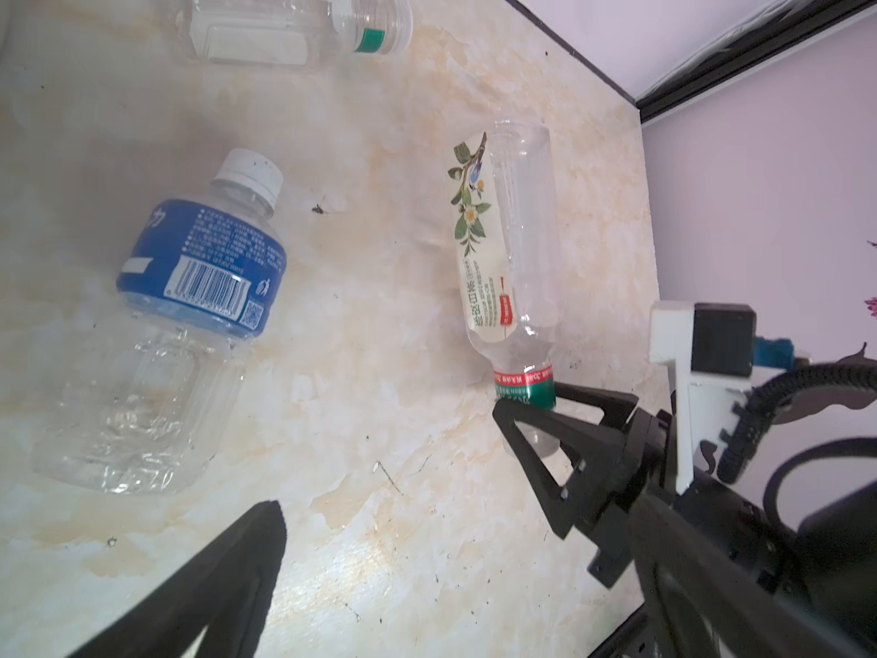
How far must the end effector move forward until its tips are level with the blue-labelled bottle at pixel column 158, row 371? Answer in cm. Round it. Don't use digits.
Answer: eleven centimetres
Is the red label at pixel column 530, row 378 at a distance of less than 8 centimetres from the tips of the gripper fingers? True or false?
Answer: false
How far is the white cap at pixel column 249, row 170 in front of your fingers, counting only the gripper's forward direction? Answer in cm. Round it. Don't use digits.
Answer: fifteen centimetres
